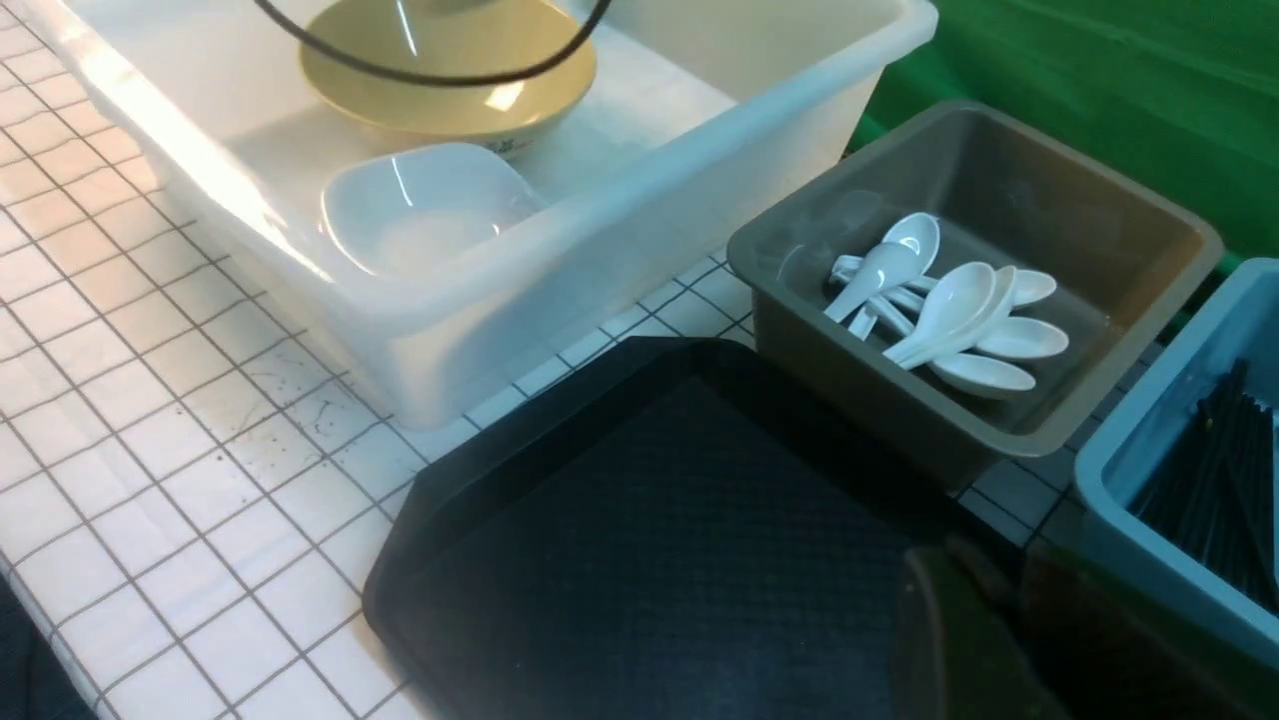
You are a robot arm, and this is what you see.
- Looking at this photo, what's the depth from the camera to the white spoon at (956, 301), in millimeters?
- 632 millimeters.
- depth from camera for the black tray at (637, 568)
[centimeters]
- 51.6 centimeters.
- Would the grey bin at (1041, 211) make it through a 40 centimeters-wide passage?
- Yes.
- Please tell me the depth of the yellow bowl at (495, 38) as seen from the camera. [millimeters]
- 741 millimeters.
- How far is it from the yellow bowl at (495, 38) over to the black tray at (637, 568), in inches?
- 18.2 inches.
